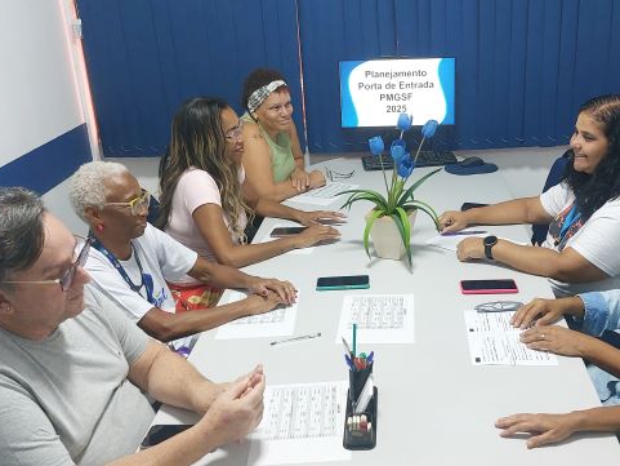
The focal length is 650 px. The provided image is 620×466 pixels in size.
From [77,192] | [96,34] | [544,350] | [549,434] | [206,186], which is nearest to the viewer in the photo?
[549,434]

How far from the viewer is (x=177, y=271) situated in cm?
221

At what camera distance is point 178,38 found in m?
3.52

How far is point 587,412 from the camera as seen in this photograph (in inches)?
49.8

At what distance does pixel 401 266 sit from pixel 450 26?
71.3 inches

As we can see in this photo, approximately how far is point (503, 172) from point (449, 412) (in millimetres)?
2630

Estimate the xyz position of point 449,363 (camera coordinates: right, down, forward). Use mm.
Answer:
(332, 310, 1531)

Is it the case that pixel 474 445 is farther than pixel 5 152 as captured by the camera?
No

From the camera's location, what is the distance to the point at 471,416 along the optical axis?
4.39 feet

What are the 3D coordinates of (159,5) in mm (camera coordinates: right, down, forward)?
(-775, -1177, 3476)

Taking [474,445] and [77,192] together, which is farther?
[77,192]

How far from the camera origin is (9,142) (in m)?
3.06

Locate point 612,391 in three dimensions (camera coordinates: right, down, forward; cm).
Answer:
(78, 41, 163)

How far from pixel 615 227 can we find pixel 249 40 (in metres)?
2.26

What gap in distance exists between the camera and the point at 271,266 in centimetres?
223

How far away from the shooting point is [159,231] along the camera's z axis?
2.17 meters

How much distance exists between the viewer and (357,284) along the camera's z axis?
6.45ft

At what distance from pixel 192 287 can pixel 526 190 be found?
2.27 m

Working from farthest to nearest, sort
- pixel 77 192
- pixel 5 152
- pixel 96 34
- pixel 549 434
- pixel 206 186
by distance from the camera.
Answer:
pixel 96 34
pixel 5 152
pixel 206 186
pixel 77 192
pixel 549 434

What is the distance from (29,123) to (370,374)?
2.50 m

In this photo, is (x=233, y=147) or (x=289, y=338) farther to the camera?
(x=233, y=147)

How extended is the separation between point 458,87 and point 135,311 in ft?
7.62

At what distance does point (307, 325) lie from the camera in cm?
177
